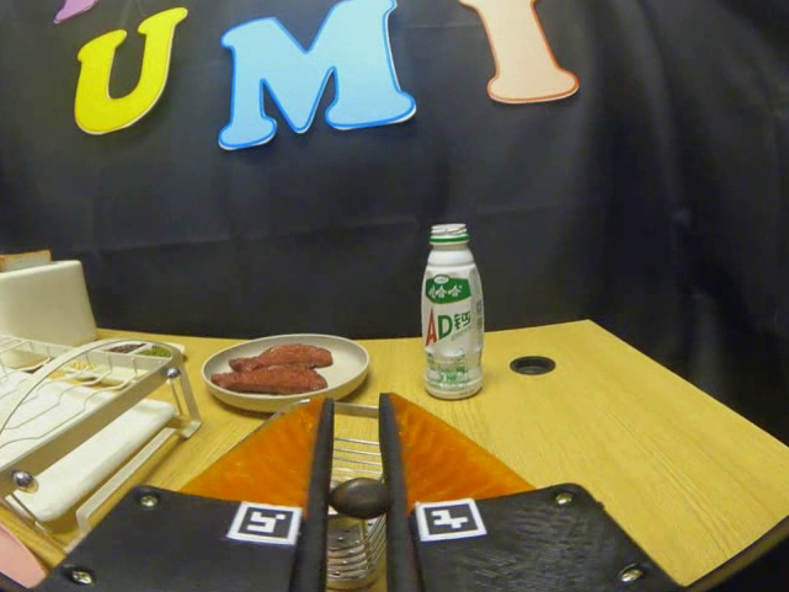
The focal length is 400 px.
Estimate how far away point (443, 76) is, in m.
0.597
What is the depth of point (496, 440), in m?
0.276
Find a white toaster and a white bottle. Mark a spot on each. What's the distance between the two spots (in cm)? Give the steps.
White toaster: at (28, 303), depth: about 44.0 cm
White bottle: at (449, 288), depth: about 35.3 cm
Difference across the image: about 57.0 cm
Depth difference = 44.0 - 35.3 = 8.7 cm
Straight-line distance = sqrt(difference across the image^2 + depth difference^2) = sqrt(57.0^2 + 8.7^2) = 57.7 cm
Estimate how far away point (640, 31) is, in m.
0.539
